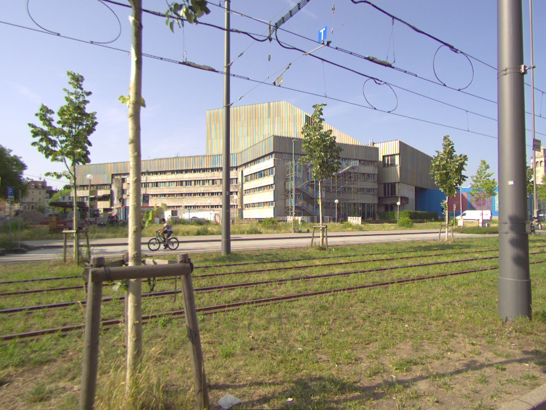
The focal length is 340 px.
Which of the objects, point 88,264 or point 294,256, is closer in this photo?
point 88,264

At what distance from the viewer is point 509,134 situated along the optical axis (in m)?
4.67

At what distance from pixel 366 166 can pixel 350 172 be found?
7.96m

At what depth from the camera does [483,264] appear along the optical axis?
9909 mm

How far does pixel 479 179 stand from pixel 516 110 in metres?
40.2

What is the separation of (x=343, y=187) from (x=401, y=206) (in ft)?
38.4

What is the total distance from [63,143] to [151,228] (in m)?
19.4

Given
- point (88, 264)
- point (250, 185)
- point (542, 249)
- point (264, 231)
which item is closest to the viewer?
point (88, 264)

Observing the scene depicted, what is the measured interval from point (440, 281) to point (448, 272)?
1671 millimetres

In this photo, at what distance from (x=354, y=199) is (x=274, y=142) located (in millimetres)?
20711

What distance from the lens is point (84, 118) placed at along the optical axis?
1121cm

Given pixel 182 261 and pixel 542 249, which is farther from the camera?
pixel 542 249

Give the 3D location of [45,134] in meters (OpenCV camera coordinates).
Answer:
(-6.80, -2.01, 9.91)

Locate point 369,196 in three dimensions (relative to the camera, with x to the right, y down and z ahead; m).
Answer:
(20.30, -1.61, 71.07)

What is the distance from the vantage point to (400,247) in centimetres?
1477

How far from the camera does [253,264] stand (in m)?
10.0

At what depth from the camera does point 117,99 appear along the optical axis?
2362 millimetres

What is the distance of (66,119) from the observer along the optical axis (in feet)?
32.8

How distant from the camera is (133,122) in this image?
2366 millimetres

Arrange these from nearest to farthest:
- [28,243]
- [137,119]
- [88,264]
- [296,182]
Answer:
[137,119]
[88,264]
[28,243]
[296,182]

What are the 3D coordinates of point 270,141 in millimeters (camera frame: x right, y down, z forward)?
(-448, -11068, 61599)

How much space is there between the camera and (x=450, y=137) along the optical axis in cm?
2106

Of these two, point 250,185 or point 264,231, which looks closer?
point 264,231
